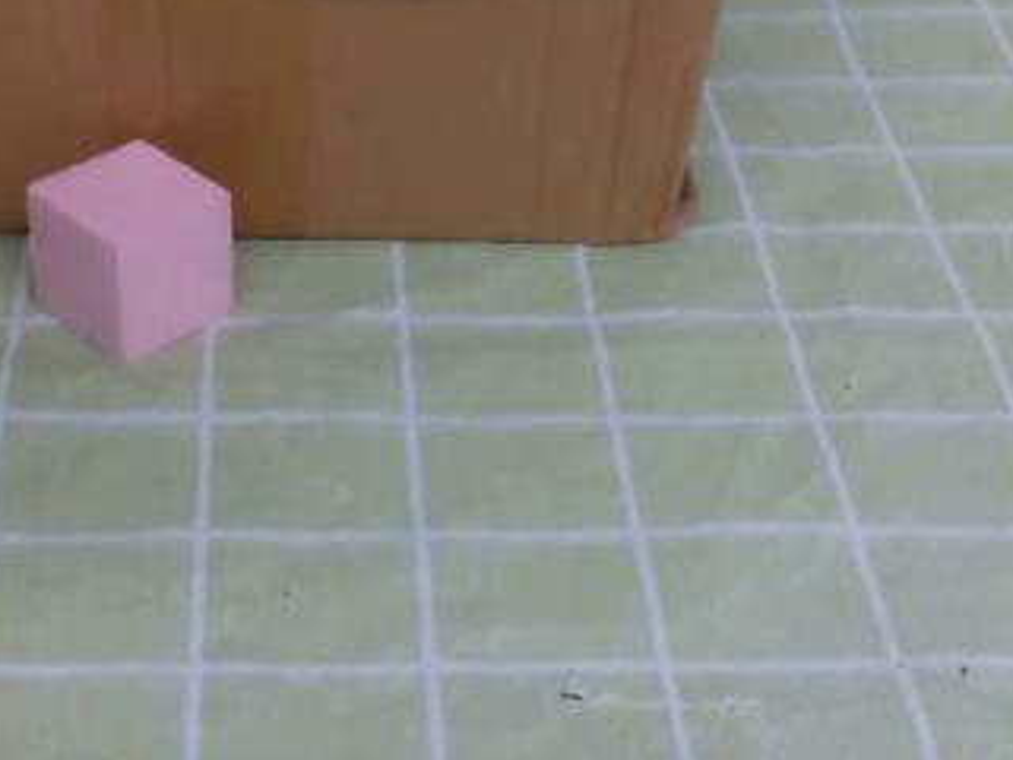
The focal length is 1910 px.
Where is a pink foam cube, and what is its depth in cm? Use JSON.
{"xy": [131, 245], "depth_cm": 49.1}
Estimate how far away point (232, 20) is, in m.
0.508
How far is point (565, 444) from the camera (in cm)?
50.0
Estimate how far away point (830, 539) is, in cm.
47.9
